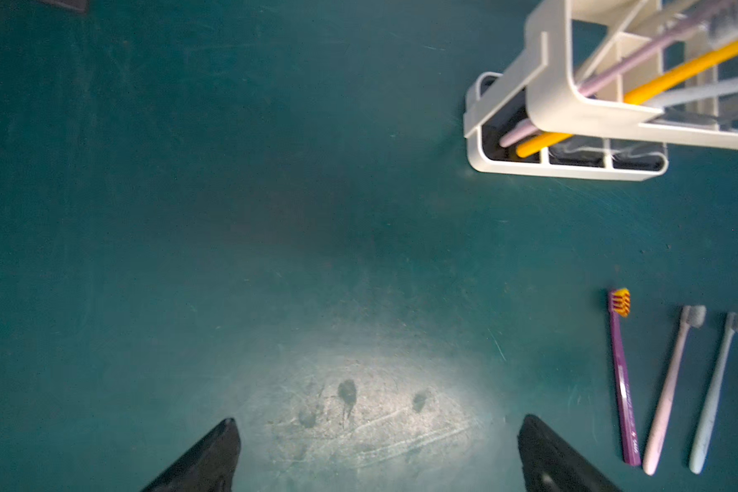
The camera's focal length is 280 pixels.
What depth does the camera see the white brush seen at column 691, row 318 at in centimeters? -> 31.4 centimeters.
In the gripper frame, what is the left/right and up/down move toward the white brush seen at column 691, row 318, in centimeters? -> Right by 35.3 centimeters and down by 10.4 centimeters.
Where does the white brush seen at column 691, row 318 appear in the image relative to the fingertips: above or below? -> Above.
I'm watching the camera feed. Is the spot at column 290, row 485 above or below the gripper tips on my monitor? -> Below.
